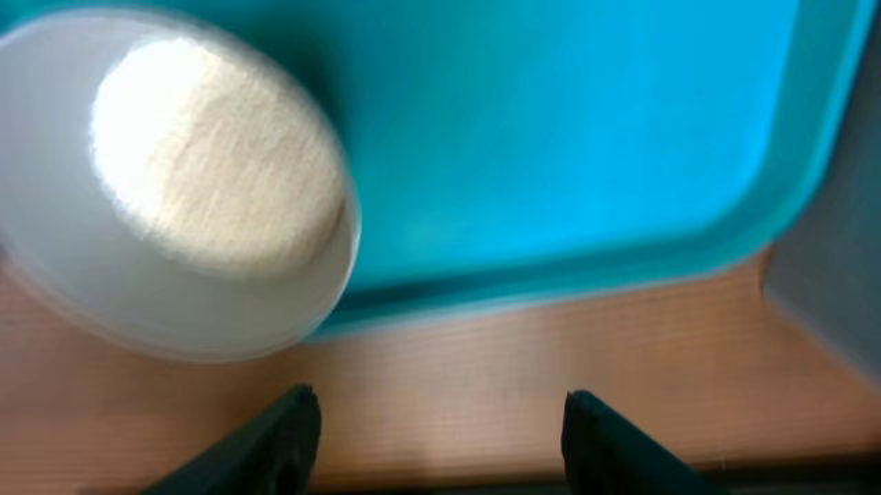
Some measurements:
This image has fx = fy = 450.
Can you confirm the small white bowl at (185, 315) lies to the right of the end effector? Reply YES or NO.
NO

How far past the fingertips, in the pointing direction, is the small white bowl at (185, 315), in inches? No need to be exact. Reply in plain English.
Depth-wise, along the approach, the small white bowl at (185, 315) lies in front of the fingers by 3 inches.

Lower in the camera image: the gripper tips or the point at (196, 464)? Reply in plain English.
In the camera image, the point at (196, 464) appears lower than the gripper tips.

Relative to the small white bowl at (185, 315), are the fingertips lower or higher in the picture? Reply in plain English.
In the picture, the fingertips appear lower than the small white bowl at (185, 315).

